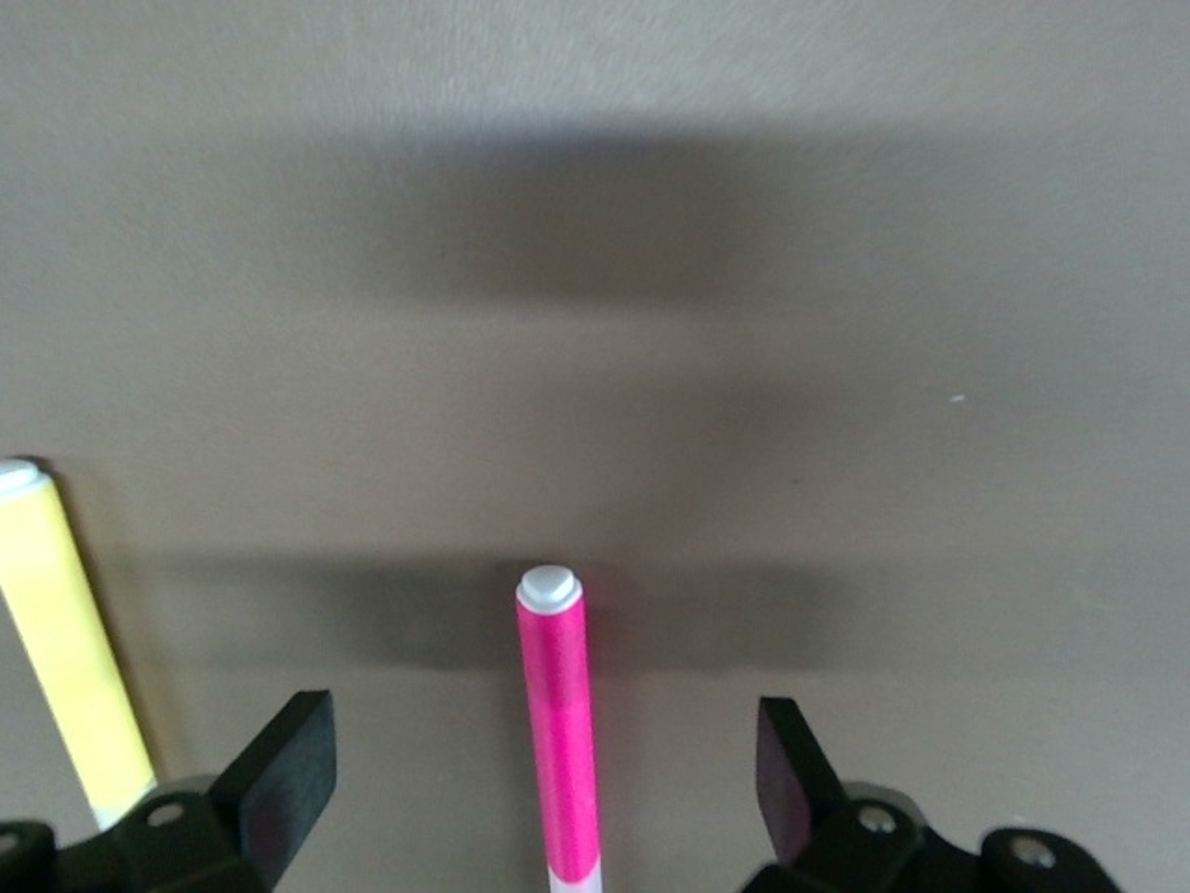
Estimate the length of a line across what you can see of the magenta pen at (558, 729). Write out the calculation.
Actual span ≈ 1.5 cm
Edge pixels: (533, 731), (592, 727)
Span in the image = √((592 − 533)² + (731 − 727)²) = 59 px
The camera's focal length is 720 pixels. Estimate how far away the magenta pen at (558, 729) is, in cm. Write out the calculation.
Distance = focal length × actual span ÷ span in the image = 720 × 1.5 ÷ 59 = 18.3 cm
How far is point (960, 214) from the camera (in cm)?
14.3
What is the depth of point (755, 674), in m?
0.188
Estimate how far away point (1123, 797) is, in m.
0.202
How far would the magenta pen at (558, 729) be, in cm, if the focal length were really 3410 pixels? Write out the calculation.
Distance = focal length × actual span ÷ span in the image = 3410 × 1.5 ÷ 59 = 86.7 cm
